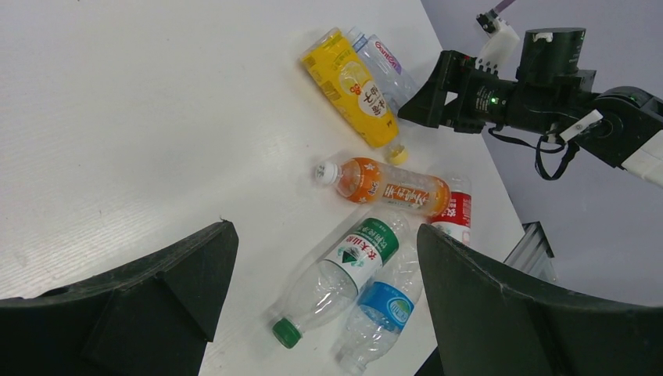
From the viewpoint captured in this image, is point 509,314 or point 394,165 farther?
point 394,165

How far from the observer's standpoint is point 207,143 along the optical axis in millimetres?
403

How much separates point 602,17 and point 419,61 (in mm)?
282

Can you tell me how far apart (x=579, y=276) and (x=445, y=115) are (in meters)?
0.580

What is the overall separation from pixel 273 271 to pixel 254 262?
0.087 feet

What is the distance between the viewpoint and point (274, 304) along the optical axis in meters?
0.415

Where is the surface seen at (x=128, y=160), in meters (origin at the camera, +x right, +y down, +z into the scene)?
(-0.220, -0.033, 0.356)

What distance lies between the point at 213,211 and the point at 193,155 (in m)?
0.068

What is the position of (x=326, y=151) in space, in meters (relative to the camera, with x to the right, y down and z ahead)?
(-0.014, -0.058, 0.491)

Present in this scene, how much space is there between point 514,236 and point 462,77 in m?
0.424

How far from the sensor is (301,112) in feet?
1.574

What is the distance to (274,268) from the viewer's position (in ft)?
1.382

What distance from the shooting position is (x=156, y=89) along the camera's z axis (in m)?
0.381

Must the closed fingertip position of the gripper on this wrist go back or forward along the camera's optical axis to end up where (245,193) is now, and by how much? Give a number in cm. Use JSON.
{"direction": "forward", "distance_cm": 26.8}

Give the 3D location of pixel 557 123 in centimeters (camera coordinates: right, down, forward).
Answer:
(24.2, -7.5, 36.8)

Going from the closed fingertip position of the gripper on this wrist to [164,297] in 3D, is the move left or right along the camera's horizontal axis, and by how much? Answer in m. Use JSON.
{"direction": "left", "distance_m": 0.041}

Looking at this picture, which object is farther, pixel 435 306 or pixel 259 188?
pixel 259 188

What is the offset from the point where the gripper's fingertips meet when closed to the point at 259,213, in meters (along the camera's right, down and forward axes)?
(-0.091, 0.011, 0.274)

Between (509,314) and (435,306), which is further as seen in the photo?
(435,306)

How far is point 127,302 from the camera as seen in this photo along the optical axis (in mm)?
74

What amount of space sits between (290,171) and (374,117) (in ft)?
0.467

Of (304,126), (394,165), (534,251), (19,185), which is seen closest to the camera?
(19,185)

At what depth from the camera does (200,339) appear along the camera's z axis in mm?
113

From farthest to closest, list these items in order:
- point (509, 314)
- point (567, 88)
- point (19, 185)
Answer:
point (567, 88)
point (19, 185)
point (509, 314)

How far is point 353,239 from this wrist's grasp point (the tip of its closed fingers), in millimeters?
292

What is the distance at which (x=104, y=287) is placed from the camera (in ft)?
0.247

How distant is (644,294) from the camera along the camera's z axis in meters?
0.680
